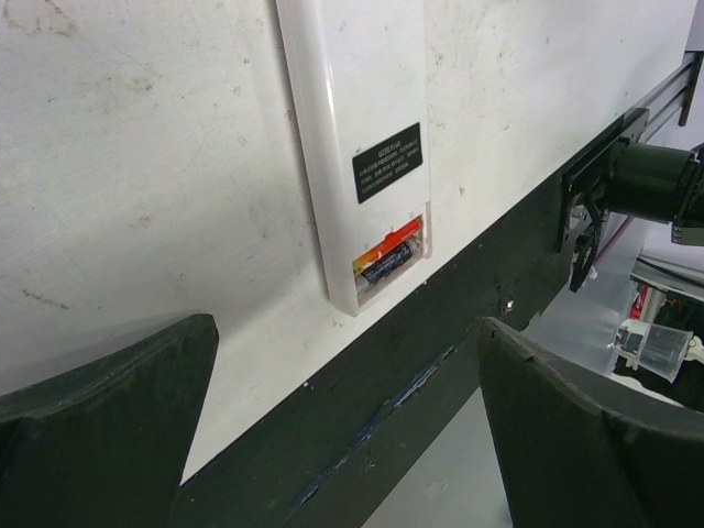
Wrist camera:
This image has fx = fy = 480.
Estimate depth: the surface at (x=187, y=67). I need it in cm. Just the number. 12.4
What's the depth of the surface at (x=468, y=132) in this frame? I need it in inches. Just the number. 9.3
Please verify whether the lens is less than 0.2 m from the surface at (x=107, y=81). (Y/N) Y
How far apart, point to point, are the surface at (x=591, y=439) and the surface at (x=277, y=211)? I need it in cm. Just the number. 11.8
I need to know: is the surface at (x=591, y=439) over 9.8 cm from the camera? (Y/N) N
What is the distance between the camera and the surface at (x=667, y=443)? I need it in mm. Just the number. 55
